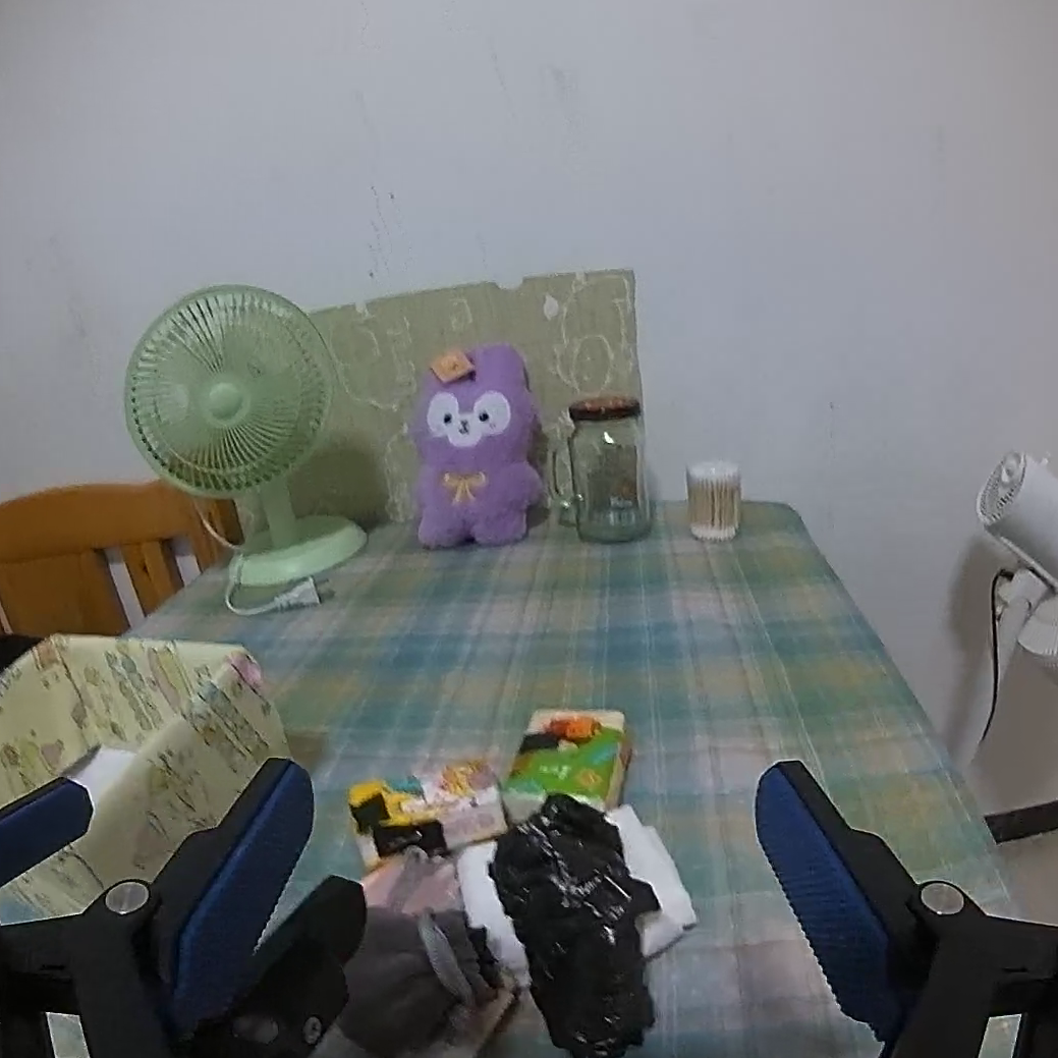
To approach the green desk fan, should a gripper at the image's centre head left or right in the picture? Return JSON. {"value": "left"}
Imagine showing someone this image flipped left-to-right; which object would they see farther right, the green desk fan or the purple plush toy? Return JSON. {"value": "the green desk fan"}
